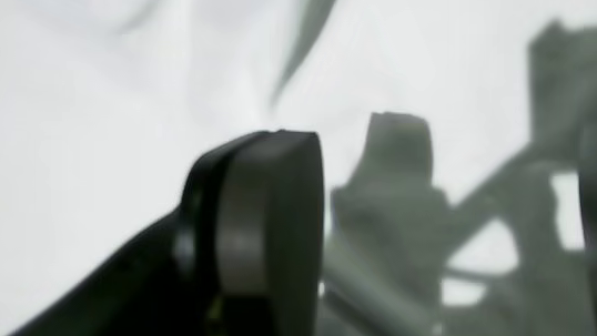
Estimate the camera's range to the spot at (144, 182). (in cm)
24.1
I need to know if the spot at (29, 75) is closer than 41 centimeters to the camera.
Yes
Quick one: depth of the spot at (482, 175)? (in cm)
20.6
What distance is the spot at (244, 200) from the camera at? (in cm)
8.5
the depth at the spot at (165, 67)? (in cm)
23.9
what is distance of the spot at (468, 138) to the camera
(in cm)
20.8
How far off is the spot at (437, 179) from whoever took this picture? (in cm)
21.0
